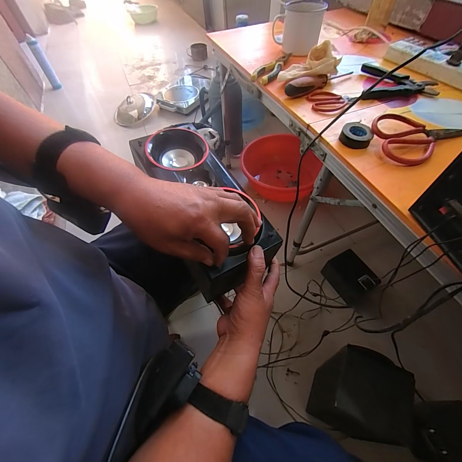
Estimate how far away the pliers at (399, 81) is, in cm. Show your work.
Opposite edges: (363, 97), (439, 93)
Real size parallel to the image plane ≈ 16.8 cm
Size in pixels = √((439 - 363)² + (97 - 93)²) = 76 px
Focal length ≈ 240 px
Distance = focal length × real size / size in pixels = 240 × 16.8 / 76 = 53.1 cm
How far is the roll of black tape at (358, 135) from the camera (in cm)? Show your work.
Opposite edges: (339, 136), (373, 136)
Real size parallel to the image plane ≈ 6.2 cm
Size in pixels = 373 - 339 = 34 px
Distance = focal length × real size / size in pixels = 240 × 6.2 / 34 = 43.8 cm
